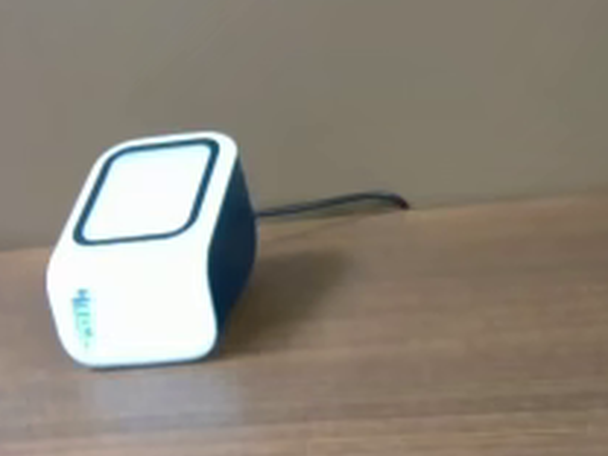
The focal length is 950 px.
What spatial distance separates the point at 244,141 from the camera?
65.8cm

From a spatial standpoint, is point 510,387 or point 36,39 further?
point 36,39

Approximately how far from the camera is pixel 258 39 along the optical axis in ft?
2.041

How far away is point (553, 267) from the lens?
0.527 m

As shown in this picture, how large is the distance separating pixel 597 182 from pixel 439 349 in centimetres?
20.0

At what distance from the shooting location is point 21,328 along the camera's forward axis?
0.609 meters

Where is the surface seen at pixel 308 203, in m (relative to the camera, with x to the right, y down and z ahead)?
(0.006, -0.017, 0.667)

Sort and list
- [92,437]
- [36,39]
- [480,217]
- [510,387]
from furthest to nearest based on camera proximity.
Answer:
1. [36,39]
2. [480,217]
3. [92,437]
4. [510,387]

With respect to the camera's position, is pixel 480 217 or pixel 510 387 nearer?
pixel 510 387

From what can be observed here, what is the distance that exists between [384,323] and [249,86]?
8.10 inches

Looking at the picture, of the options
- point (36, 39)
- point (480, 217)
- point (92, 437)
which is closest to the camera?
point (92, 437)

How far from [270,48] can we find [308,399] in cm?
25.4

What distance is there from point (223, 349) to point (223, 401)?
0.174 ft

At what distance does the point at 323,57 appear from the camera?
61.6 centimetres

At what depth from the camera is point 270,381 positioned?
48.8cm

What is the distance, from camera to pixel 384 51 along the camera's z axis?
604 mm

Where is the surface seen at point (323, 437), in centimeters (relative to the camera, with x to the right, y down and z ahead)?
(1.0, 9.5, 43.5)

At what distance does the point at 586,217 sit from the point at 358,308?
0.157 meters

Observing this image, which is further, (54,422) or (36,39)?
(36,39)

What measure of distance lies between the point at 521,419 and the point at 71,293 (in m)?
0.248

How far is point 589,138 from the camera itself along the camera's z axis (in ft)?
1.948

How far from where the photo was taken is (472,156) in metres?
0.621

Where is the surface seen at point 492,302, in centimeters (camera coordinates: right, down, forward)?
(10.3, 4.0, 50.5)
